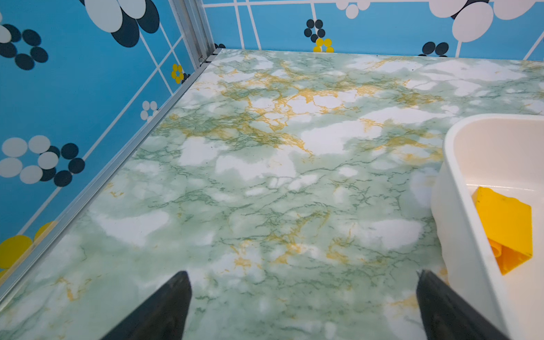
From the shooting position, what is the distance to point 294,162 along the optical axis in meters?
0.24

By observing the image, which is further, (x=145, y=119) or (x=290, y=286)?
(x=145, y=119)

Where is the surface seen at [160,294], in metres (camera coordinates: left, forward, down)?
(0.036, 0.086, 0.038)

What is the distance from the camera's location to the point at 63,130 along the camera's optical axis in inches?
11.39

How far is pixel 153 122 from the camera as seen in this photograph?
314 millimetres

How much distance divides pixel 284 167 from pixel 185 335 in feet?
0.47

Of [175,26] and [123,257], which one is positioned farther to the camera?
[175,26]

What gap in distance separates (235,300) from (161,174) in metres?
0.15

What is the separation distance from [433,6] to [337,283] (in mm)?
397

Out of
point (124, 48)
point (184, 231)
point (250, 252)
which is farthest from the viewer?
point (124, 48)

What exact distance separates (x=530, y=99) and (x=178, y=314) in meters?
0.41

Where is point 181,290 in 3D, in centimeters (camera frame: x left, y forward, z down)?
(3.4, 10.0, 4.3)

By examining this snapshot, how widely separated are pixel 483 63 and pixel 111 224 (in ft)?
1.66

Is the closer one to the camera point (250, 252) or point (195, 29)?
point (250, 252)

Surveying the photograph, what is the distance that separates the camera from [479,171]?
181 mm

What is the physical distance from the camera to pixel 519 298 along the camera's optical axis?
13.8 cm

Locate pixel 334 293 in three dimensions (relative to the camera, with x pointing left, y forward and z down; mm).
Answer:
(-45, 164, 80)

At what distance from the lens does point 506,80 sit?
27.5cm

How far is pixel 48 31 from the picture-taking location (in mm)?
259

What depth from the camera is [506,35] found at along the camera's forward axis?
1.007 feet

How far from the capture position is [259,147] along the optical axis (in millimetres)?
260

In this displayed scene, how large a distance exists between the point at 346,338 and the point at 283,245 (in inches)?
2.76

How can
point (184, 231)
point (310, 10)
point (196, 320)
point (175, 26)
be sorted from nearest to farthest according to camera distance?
point (196, 320) → point (184, 231) → point (310, 10) → point (175, 26)
